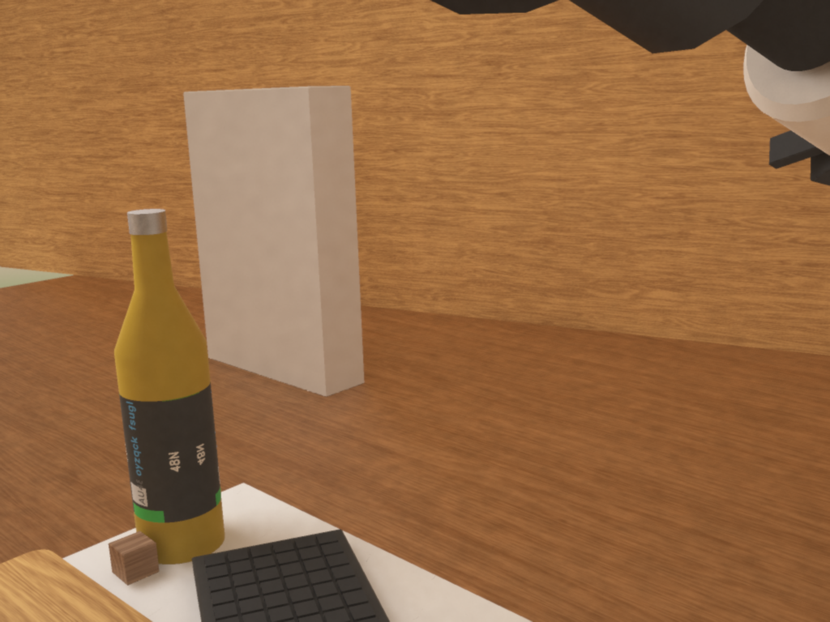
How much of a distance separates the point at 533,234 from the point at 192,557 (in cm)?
306.2

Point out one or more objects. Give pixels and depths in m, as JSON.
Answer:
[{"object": "cube", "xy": [134, 557], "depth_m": 0.694}]

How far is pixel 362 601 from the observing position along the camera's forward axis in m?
0.63

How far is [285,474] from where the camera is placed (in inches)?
91.51

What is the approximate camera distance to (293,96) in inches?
106.56

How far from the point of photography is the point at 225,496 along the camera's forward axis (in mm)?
848

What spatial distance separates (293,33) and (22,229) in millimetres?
2418

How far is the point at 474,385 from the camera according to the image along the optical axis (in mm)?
2990

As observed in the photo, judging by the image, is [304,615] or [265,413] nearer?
[304,615]

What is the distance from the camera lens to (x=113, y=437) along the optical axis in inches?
102.90

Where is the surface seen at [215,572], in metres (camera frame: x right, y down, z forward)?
(-0.161, 0.210, 0.675)

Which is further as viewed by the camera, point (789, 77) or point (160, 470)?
point (160, 470)

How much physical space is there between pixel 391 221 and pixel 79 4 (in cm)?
222.2

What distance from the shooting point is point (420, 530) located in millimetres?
2001

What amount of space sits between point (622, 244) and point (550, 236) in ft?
1.02

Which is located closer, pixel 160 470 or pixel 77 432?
pixel 160 470

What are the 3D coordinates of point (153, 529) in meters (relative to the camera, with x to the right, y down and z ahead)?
(-0.224, 0.187, 0.719)

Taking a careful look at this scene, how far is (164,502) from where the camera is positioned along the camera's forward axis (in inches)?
27.96
